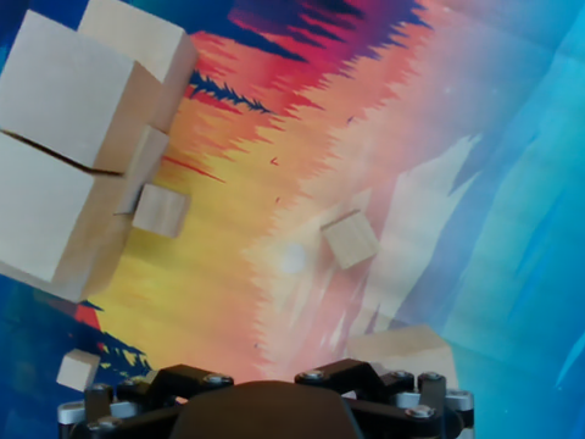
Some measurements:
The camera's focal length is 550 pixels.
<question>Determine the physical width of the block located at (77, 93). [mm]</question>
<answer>78</answer>
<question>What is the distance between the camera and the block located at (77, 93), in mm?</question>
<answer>275</answer>
